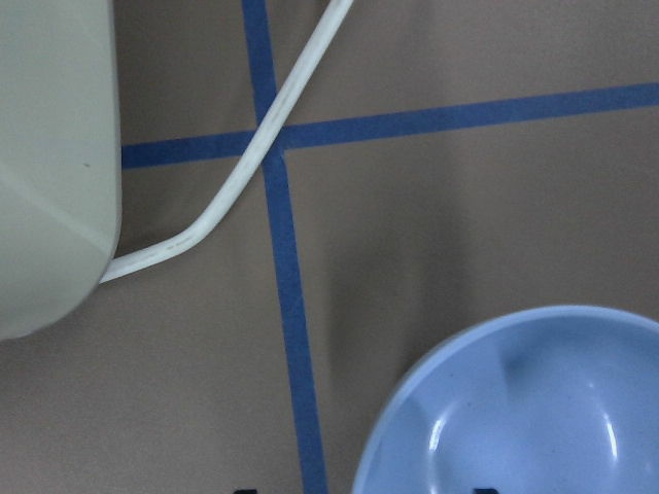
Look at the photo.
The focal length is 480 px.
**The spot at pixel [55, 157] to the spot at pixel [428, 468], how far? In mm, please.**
Just about 178 mm.

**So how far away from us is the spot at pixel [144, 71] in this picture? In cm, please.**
It's about 20.0 cm away.

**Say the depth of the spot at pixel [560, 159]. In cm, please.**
20.4 cm, roughly.

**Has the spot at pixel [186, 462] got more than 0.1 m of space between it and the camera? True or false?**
True

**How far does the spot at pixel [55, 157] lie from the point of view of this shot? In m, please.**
Close to 0.149 m.

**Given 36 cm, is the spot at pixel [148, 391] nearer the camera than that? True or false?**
True

